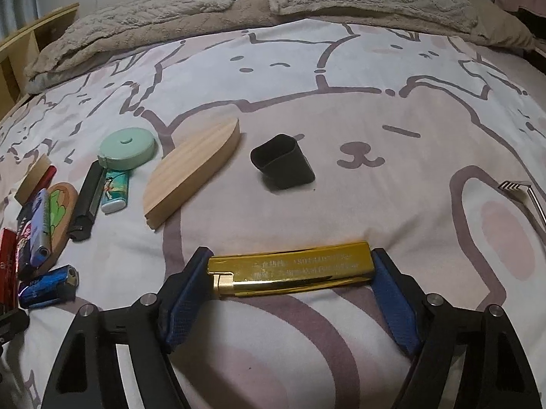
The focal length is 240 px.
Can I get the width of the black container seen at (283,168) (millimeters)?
~25 mm
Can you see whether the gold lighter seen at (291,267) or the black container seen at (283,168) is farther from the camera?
The black container
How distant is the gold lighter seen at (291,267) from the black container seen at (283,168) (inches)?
~2.2 in
